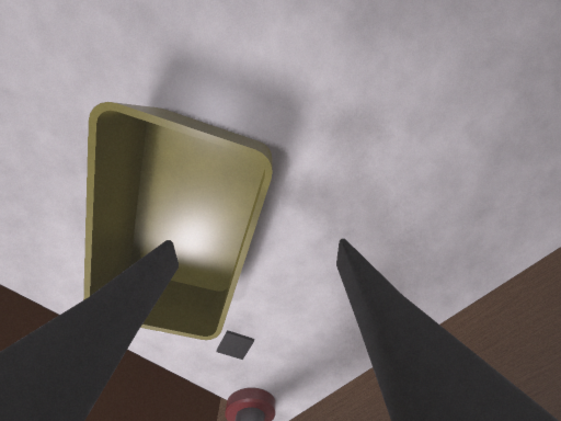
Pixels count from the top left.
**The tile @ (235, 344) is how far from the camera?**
35.4 centimetres

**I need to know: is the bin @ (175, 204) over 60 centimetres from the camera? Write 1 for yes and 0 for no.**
0

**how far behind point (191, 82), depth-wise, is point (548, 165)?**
4.5 centimetres

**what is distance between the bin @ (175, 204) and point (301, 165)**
15.6 centimetres

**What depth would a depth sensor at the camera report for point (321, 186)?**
26.8 centimetres

